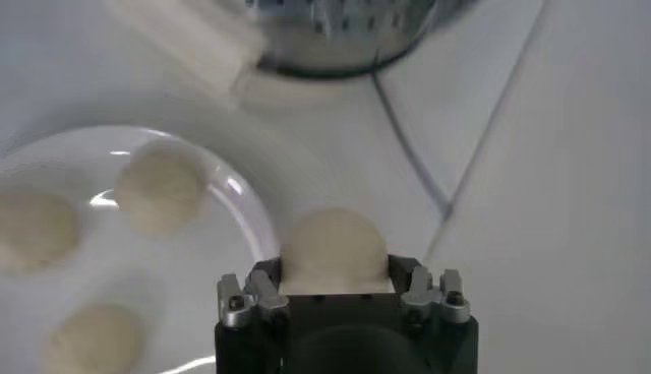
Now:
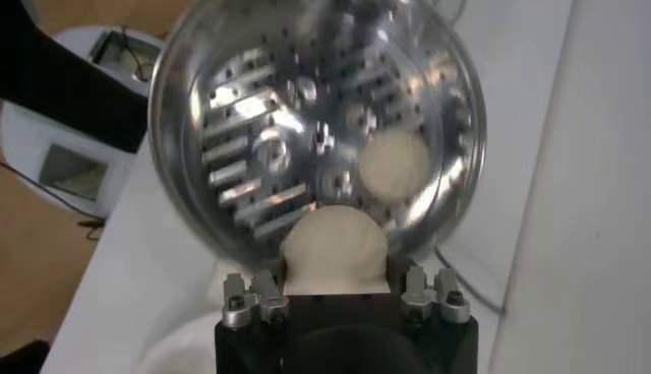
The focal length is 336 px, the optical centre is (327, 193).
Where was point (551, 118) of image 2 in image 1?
[534, 32]
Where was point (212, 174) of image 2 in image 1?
out of view
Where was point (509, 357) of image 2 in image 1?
[442, 255]
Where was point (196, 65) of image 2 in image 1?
out of view
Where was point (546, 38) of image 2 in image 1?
out of view
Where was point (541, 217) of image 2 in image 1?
[502, 128]
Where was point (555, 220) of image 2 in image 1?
[514, 134]
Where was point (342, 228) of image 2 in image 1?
moved
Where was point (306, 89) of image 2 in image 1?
out of view
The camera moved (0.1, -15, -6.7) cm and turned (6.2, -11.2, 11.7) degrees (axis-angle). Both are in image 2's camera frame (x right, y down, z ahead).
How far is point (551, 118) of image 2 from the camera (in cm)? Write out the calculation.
Match in image 1: (534, 32)
Lens distortion: small
Without the rotation = (534, 32) rotated by (-6.2, 11.2, -11.7) degrees = (583, 8)
Disparity in y = 8 - 118 = -110 px
Pixels from centre = 8 - 193 = -185 px
Depth = (focal length * move down - pixels from centre * move ahead) / disparity = (336 * (-15) - (-185) * (-6.7)) / (-110) = (-5040 - 1239.5) / (-110) = -6279.5 / (-110) = 57.1 cm
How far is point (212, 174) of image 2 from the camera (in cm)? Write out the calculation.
Match in image 1: out of view, so can't triangulate
Depth: about 34.4 cm
